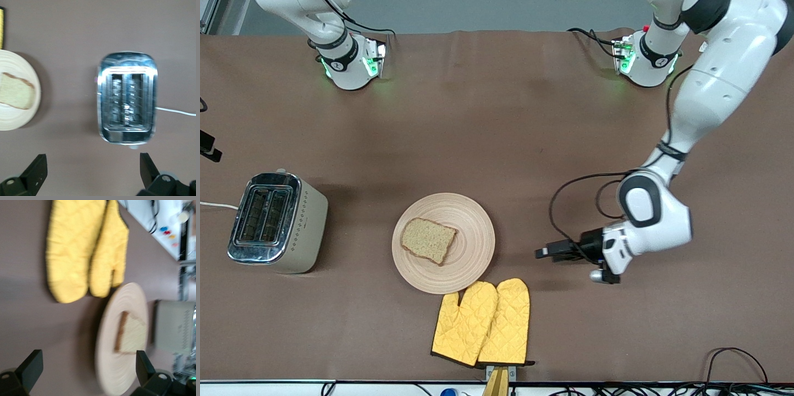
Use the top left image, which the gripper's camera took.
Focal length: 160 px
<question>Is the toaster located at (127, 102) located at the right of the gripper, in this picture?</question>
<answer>Yes.</answer>
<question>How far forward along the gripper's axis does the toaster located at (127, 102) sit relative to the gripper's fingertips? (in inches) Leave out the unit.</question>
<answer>9.9</answer>
